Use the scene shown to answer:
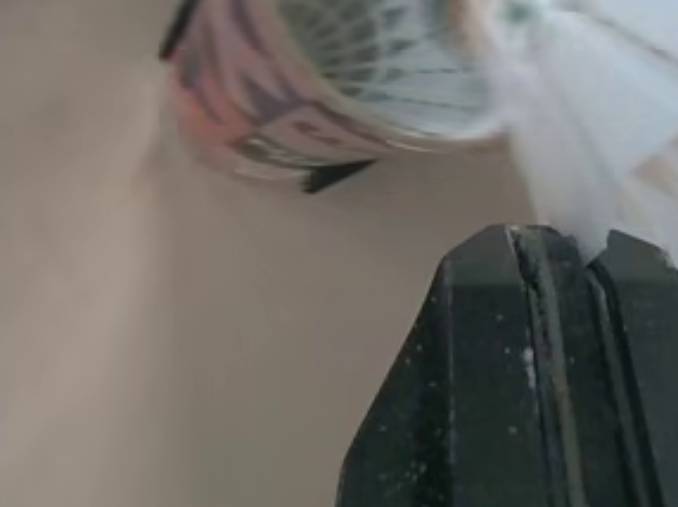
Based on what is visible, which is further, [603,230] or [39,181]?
[39,181]

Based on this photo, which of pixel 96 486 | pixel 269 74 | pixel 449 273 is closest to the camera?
pixel 449 273

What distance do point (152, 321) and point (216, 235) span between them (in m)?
0.032

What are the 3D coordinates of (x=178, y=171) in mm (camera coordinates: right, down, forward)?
(-46, -24, 278)

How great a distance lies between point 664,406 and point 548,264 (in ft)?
0.063

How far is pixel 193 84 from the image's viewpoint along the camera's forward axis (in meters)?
0.245

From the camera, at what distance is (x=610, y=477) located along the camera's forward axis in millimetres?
61

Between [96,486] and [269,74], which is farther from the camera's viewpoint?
[96,486]

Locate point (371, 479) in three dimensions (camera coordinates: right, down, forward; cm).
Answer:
(0.2, 1.5, 6.4)

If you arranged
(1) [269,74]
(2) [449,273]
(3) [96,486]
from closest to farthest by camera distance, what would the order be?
(2) [449,273]
(1) [269,74]
(3) [96,486]

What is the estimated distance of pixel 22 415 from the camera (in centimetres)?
23.7

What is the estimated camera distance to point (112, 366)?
0.253m

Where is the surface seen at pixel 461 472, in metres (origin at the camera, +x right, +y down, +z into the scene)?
(0.008, 0.014, 0.060)

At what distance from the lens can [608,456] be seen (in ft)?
0.204

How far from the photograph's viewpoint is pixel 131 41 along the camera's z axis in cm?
28.1

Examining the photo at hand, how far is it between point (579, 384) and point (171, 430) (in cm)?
20.3

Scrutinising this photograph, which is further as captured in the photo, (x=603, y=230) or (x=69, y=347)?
(x=69, y=347)

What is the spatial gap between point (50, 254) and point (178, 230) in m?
0.036

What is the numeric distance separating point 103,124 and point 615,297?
220 millimetres

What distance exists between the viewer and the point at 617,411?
64mm

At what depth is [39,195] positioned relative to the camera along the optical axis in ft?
0.836

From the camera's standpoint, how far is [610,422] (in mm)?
64
